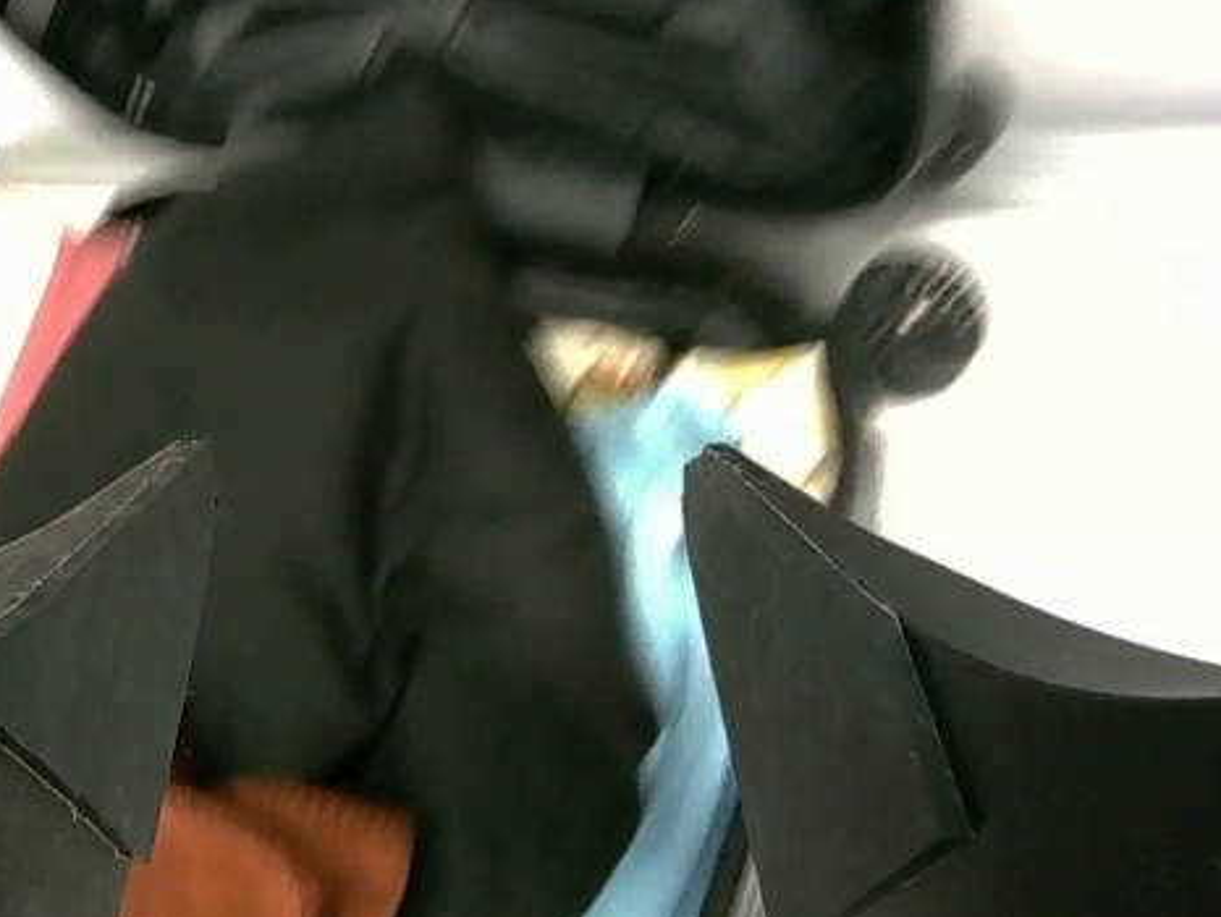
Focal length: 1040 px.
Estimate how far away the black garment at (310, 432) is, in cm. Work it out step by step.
Physical size ≈ 21.5 cm
Edge pixels: (118, 281), (643, 695)
Apparent size = sqrt((643 - 118)^2 + (695 - 281)^2) = 669 px
Depth = focal length * physical size / apparent size = 1040 * 21.5 / 669 = 33.4 cm
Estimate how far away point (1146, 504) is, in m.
0.360
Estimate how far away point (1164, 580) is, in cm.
34.8
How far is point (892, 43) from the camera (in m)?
0.293
